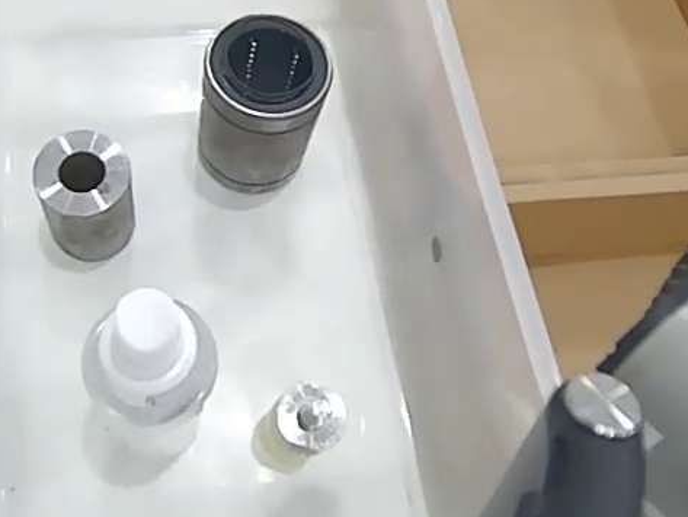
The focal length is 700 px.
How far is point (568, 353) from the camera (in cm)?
30.5
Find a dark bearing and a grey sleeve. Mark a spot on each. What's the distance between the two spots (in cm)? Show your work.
Dark bearing: pixel (265, 105), depth ≈ 27.1 cm
Grey sleeve: pixel (86, 195), depth ≈ 27.0 cm
Offset across the image ≈ 7.7 cm
Depth offset = 27.1 − 27.0 = 0.1 cm
Straight-line distance = √(offset across the image² + depth offset²) = √(7.7² + 0.1²) = 7.7 cm
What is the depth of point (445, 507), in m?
0.27
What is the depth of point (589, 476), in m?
0.08
